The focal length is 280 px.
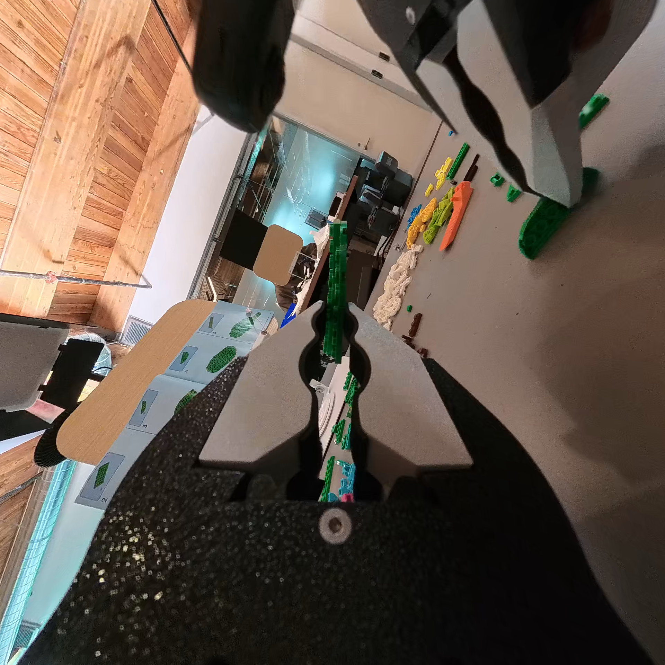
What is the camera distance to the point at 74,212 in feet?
8.16

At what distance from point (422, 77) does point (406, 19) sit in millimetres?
30

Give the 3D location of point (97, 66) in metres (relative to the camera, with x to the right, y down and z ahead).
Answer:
(-1.982, -2.242, 2.350)

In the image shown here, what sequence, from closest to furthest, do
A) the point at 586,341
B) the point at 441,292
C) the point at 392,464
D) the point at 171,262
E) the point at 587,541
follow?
the point at 392,464, the point at 587,541, the point at 586,341, the point at 441,292, the point at 171,262

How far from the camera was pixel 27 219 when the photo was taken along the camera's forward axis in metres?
2.42

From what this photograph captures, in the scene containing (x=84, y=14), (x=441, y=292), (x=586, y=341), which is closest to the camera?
(x=586, y=341)

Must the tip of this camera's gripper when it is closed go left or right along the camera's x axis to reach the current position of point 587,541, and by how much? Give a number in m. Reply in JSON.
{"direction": "right", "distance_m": 0.079}

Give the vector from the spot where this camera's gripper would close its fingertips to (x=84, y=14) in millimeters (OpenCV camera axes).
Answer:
(-2037, -2602, 2141)

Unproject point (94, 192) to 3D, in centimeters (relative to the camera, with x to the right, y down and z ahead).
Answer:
(-259.7, -153.2, 304.3)

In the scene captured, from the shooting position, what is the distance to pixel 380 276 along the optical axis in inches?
21.42

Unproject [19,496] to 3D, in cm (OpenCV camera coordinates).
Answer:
(-412.5, 216.2, 367.8)

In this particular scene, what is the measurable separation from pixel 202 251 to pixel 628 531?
434.2cm

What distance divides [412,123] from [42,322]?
475.0cm

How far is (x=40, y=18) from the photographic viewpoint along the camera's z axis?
2.08 m

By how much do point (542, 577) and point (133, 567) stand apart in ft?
0.21

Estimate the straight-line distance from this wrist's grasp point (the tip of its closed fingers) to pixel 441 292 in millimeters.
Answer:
144

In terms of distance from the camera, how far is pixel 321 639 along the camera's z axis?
0.125ft

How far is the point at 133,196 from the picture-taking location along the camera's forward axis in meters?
3.58

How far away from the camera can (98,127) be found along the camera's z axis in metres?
2.42

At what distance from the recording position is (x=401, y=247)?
458 millimetres

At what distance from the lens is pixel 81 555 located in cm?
402.5

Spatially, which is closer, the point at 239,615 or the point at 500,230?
the point at 239,615

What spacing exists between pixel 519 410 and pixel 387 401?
8.7cm

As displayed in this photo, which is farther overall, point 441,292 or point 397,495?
point 441,292

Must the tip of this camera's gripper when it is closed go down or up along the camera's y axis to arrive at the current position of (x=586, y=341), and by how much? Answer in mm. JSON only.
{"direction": "down", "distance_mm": 19}

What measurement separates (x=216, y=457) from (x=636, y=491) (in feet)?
0.38

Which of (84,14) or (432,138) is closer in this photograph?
(432,138)
